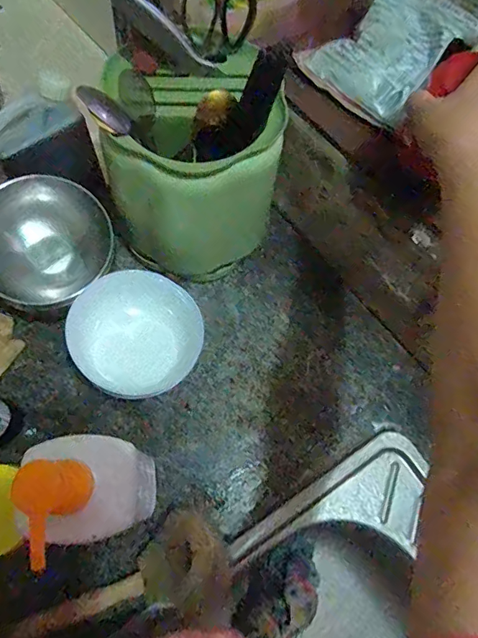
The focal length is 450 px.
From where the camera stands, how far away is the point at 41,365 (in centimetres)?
53.8

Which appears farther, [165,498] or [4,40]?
[4,40]

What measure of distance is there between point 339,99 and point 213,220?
202 millimetres

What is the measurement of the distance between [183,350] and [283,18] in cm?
39.2

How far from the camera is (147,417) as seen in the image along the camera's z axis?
0.530m

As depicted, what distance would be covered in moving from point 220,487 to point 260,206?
1.093ft

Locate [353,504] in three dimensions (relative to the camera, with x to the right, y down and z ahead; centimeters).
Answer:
(12.5, 20.3, 51.4)

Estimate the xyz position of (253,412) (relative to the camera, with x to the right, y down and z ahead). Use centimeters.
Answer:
(1.7, 11.1, 54.4)

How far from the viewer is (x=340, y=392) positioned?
1.859ft

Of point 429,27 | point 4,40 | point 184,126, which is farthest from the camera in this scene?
point 4,40

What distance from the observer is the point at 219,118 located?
429 millimetres

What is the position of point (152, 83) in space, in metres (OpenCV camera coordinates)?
(-0.087, -0.235, 0.432)

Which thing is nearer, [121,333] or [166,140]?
[166,140]

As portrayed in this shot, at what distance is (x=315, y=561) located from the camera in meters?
0.620

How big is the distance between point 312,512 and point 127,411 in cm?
23.7

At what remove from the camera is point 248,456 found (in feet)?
1.725

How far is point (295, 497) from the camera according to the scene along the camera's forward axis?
1.684ft

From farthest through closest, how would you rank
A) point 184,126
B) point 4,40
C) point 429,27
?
point 4,40, point 429,27, point 184,126

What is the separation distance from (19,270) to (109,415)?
0.201m

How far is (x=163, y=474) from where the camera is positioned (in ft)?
1.668

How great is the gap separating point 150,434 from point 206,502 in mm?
97

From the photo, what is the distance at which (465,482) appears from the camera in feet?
0.703
